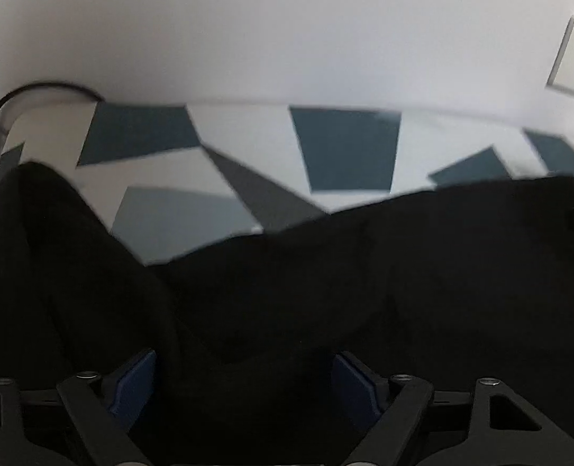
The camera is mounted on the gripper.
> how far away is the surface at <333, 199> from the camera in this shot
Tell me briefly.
About 31 centimeters.
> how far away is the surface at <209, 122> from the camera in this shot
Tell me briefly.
About 37 centimeters.
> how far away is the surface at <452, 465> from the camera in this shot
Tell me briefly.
About 6 centimeters.
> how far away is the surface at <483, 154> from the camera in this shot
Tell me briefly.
About 38 centimeters.
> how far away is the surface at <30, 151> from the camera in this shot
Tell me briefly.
About 32 centimeters.
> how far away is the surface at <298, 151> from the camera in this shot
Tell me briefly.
About 35 centimeters.
